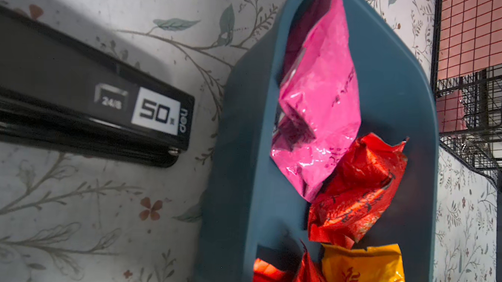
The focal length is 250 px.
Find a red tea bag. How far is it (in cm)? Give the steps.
Location: (346, 209)
Edges: (325, 242), (389, 145)
Size in pixels = sqrt((389 - 325)**2 + (242 - 145)**2) = 116 px
Real size ~ 7.9 cm
Distance = focal length * real size / size in pixels = 250 * 7.9 / 116 = 17.0 cm
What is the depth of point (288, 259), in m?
0.182
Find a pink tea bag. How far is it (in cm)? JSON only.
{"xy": [318, 125], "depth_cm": 12.2}
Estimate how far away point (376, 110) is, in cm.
20.6
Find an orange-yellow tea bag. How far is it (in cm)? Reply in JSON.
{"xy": [363, 274], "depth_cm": 16.6}
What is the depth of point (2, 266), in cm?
10.1
